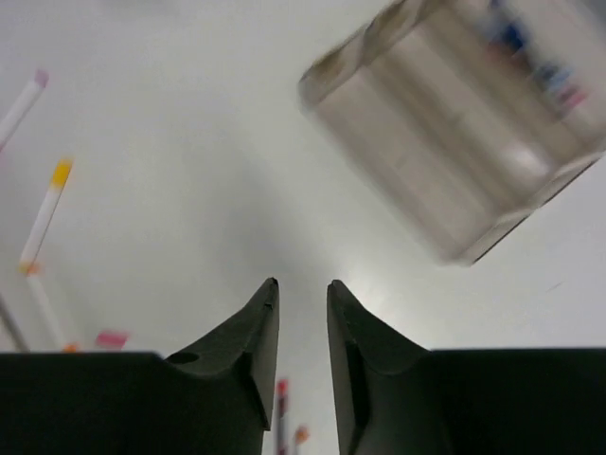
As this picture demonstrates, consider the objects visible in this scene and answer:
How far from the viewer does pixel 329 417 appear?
14.08 inches

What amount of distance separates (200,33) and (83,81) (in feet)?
0.461

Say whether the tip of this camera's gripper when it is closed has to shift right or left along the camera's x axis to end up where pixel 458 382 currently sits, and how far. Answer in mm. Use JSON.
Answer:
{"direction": "right", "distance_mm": 16}

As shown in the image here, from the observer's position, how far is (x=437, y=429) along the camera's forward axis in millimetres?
40

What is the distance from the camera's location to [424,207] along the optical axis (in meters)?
0.376

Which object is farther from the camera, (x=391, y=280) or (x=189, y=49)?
(x=189, y=49)

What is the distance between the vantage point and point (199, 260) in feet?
1.251

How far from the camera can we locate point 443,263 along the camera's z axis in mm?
369

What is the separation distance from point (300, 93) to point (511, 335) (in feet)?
1.062

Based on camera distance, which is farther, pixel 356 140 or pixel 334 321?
pixel 356 140

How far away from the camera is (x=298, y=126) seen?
0.392 metres

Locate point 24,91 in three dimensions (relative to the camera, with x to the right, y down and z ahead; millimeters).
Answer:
(-319, -157, 412)

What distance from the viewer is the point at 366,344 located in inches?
3.24

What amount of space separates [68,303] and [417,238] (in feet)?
1.195

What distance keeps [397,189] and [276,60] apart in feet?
0.625

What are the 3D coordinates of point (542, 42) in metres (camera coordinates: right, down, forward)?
(0.243, -0.199, 0.386)

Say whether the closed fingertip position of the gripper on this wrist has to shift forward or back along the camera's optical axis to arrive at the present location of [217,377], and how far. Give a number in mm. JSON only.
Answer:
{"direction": "back", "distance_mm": 97}

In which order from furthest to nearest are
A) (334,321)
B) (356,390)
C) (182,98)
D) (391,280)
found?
(182,98)
(391,280)
(334,321)
(356,390)

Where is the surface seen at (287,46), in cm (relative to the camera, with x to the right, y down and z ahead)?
(-2.4, -20.1, 40.3)

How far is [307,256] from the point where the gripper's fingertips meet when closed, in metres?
0.228

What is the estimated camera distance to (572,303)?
0.358 m

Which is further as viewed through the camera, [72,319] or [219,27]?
[219,27]

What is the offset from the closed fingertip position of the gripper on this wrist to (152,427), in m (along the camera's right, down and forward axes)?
(-0.014, -0.001, -0.110)

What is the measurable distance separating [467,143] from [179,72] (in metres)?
0.317

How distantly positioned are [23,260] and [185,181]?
0.191m

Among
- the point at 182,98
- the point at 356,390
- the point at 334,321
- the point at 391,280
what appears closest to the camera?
the point at 356,390

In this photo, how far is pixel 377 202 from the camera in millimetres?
379
